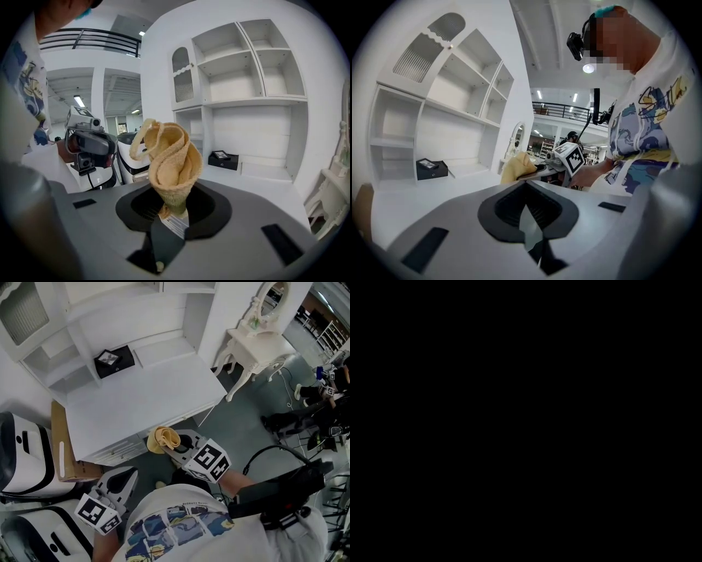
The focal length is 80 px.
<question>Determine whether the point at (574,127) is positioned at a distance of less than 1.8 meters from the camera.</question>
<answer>No.</answer>
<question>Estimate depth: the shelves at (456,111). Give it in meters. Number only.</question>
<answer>0.45</answer>
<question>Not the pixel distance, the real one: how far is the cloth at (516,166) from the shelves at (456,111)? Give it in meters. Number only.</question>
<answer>0.58</answer>
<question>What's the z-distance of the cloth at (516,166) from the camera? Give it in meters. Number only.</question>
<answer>0.19</answer>
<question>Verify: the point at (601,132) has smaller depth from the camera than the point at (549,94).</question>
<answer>Yes.</answer>
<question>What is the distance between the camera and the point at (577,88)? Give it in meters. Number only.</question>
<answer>3.95</answer>
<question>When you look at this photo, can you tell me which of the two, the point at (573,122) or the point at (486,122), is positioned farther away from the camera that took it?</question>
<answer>point at (573,122)</answer>
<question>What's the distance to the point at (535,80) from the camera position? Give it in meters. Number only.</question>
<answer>4.51</answer>
